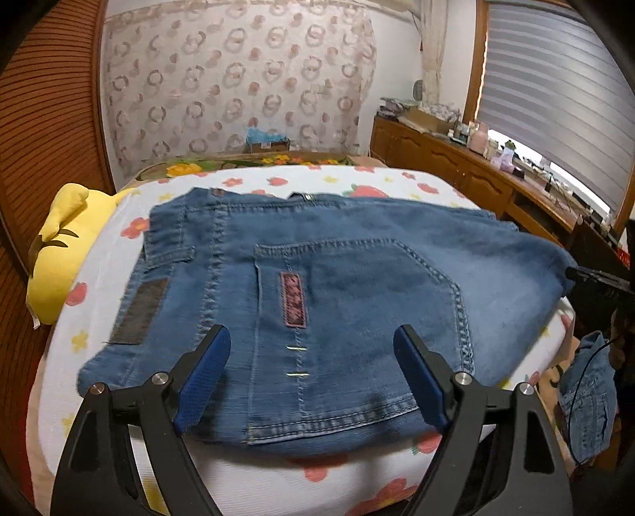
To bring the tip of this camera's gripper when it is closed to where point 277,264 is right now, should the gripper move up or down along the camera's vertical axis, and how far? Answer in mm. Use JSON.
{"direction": "up", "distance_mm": 35}

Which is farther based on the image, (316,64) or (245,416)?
(316,64)

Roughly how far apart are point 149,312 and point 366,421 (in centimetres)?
16.6

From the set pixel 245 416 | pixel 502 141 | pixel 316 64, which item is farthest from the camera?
pixel 316 64

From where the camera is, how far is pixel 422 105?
160.1 centimetres

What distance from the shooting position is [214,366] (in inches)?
3.58

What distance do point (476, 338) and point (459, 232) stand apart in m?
0.15

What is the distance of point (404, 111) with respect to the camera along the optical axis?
1634 millimetres

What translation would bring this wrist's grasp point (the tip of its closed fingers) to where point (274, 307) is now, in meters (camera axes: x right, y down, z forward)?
(-0.026, -0.006, 0.038)

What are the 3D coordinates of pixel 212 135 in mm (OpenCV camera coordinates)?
(-797, -1046, 1638)

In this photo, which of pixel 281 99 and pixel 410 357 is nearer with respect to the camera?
pixel 410 357

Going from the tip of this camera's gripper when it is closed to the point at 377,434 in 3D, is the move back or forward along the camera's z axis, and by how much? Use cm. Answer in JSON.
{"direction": "back", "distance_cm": 2.6}

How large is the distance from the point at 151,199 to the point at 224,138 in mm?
1727

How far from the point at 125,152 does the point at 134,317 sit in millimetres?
2116

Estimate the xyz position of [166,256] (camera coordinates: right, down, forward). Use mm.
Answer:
(-132, -9, 193)

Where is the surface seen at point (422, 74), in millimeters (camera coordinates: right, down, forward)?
(1003, -1735, 1526)

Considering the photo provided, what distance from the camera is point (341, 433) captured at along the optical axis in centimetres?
10.5

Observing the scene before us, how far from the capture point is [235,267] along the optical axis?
187mm

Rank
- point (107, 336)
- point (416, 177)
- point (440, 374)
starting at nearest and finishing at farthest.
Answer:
point (440, 374) → point (107, 336) → point (416, 177)

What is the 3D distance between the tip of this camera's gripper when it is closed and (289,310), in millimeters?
40

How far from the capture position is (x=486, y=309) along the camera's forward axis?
0.17 meters

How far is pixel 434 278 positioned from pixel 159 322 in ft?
0.73

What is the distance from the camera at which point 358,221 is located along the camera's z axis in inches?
9.43

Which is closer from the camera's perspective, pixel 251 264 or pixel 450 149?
pixel 251 264

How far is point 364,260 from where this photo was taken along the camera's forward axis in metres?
0.20

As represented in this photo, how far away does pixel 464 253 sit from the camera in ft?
0.77
